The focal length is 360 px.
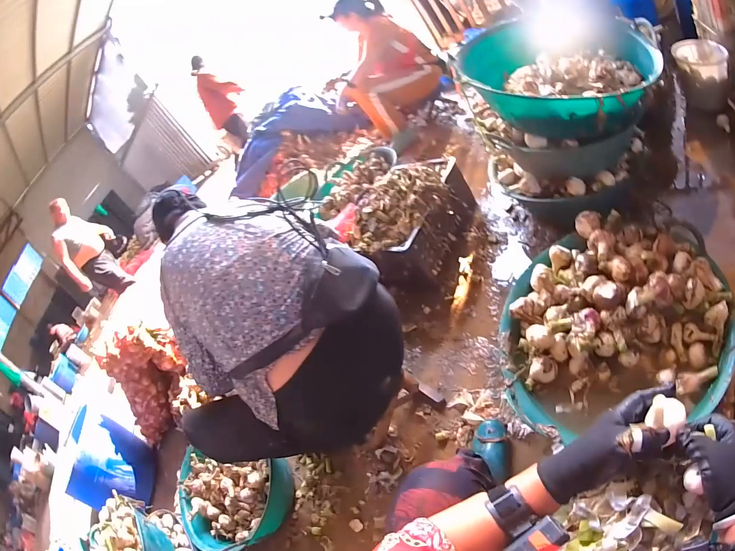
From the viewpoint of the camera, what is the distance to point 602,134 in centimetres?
62.5

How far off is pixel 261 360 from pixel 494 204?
3.090ft

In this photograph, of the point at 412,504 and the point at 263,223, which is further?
the point at 263,223

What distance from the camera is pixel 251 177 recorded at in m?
2.366

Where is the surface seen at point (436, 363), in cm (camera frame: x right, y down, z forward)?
(19.1, 25.0, 97.0)

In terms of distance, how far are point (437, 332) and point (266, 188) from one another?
1.768 meters

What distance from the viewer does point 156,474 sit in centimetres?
142.5

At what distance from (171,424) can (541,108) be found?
207.0cm

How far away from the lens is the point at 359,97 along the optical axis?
167.0 centimetres

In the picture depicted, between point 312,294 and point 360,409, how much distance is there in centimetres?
27.7

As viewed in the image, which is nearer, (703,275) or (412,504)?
(412,504)

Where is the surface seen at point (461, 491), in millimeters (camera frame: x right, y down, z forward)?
(104, 259, 356)

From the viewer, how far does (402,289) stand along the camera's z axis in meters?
1.201

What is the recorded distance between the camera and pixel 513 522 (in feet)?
0.850

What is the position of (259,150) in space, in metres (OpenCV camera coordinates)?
(-0.790, -0.875, 2.349)

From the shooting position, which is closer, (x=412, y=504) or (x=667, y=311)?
(x=412, y=504)

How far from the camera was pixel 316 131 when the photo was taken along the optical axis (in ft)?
7.817

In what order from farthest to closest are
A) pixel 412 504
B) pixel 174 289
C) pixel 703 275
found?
pixel 174 289 > pixel 703 275 > pixel 412 504

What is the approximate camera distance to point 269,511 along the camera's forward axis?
0.780m

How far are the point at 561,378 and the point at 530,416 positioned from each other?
0.114 m

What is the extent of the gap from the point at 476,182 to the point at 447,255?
0.411 metres

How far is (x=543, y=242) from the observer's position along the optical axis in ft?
3.279

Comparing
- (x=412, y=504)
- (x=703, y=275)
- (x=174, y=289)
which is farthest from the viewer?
(x=174, y=289)
